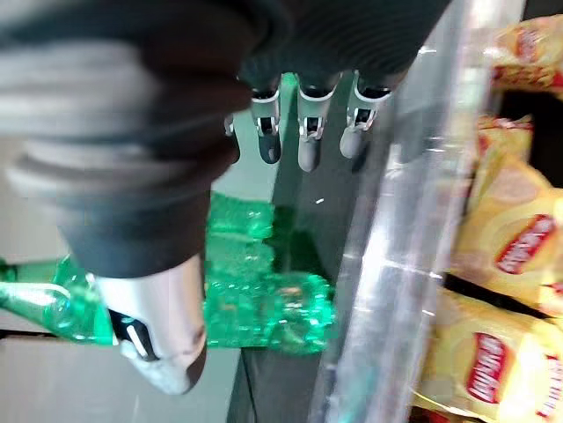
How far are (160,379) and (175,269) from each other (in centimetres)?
3.8

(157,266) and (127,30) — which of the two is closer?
(127,30)

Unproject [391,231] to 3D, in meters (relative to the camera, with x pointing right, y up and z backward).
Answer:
(0.068, -0.004, -0.154)

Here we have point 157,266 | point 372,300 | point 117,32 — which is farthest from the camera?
point 372,300

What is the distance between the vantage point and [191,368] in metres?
0.082

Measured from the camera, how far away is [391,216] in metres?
0.154

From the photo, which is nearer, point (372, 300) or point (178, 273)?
point (178, 273)

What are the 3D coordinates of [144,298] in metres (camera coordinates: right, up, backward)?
(-0.029, -0.017, -0.065)

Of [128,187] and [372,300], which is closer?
[128,187]

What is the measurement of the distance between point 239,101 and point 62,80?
30 mm

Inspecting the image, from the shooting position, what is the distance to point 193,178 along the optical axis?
2.14 inches

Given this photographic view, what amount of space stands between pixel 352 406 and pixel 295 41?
182 millimetres

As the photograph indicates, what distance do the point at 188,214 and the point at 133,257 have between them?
0.015 m

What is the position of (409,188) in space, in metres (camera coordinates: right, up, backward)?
(0.075, 0.019, -0.148)

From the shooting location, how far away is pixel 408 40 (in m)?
0.078

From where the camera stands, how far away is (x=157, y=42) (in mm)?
42

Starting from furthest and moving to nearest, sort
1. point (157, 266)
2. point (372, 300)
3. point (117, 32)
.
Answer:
point (372, 300), point (157, 266), point (117, 32)

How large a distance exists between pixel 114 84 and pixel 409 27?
0.240 ft

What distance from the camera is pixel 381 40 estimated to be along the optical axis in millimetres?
75

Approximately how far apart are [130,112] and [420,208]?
5.54 inches

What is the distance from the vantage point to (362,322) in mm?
163

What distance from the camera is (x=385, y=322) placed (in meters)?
0.152

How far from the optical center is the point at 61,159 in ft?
0.161
